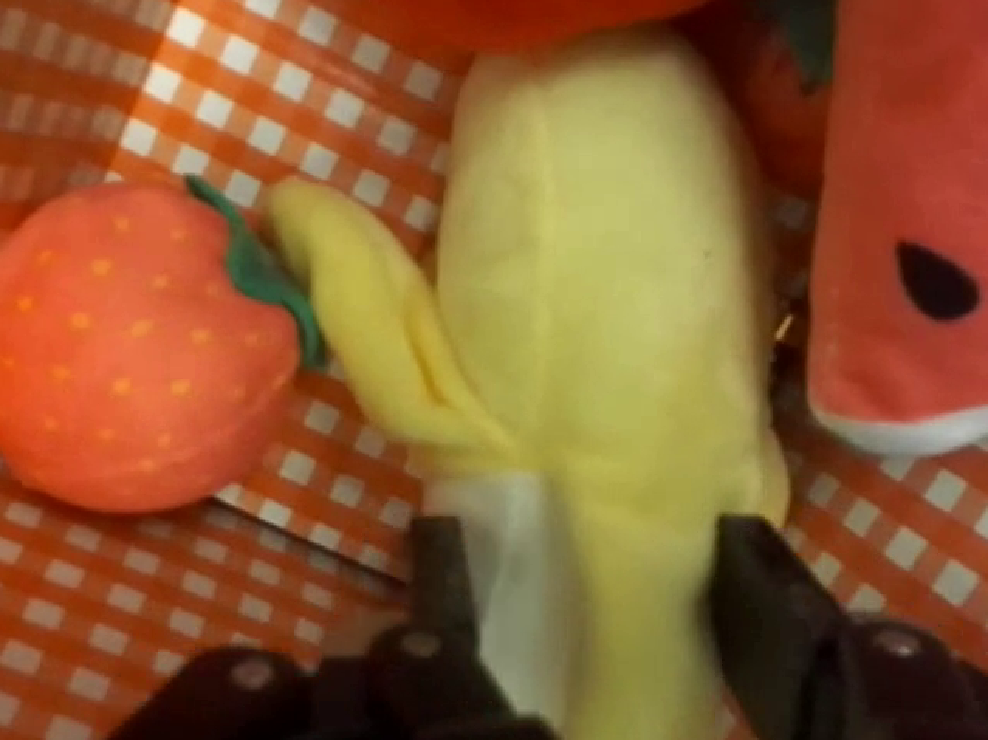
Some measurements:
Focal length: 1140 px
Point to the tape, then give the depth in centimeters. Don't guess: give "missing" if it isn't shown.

missing

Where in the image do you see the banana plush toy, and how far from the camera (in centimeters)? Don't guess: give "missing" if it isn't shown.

(617, 304), 16.6 centimetres

